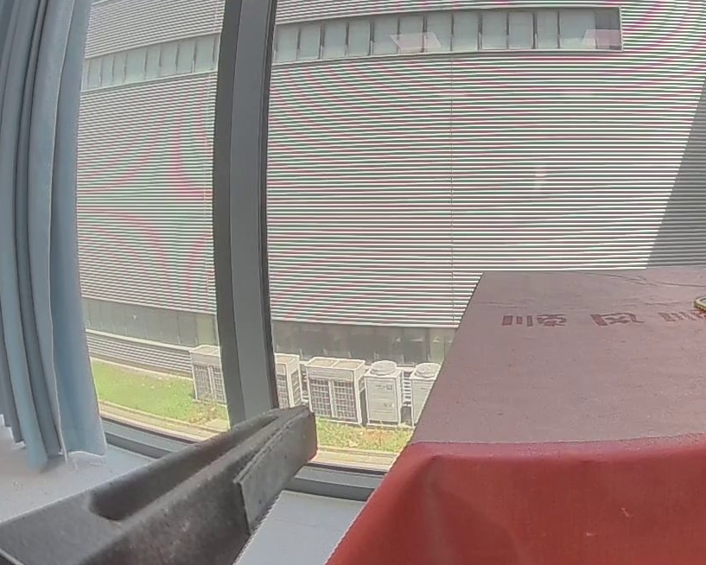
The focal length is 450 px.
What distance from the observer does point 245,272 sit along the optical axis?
0.387 m

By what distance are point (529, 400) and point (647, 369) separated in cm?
2.8

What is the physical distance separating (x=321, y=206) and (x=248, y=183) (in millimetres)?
64

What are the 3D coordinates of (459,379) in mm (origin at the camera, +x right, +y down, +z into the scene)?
(20, 20, 89)

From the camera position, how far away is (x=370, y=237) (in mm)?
375

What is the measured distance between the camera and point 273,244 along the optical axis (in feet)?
1.338

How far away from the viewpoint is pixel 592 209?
306mm

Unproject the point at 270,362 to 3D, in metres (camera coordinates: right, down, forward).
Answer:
(-0.074, 0.071, 0.422)

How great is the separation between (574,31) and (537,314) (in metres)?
0.276

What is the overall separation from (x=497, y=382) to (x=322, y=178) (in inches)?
12.52

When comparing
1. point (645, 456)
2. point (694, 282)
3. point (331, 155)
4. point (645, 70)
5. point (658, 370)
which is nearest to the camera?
point (645, 456)

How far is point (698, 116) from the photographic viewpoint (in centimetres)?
25.9

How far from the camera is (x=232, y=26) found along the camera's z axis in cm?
34.1

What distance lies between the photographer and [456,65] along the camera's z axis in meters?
0.323

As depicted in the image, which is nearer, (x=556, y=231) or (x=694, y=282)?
(x=694, y=282)

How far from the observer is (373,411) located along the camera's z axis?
404 millimetres

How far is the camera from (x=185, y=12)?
1.324 ft

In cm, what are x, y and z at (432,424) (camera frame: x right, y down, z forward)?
(1.2, 2.3, 7.2)

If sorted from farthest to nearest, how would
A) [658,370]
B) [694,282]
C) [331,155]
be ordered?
[331,155], [694,282], [658,370]

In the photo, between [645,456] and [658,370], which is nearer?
[645,456]

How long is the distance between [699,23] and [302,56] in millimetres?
338

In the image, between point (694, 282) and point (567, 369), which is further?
point (694, 282)

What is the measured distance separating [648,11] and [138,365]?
59.5cm
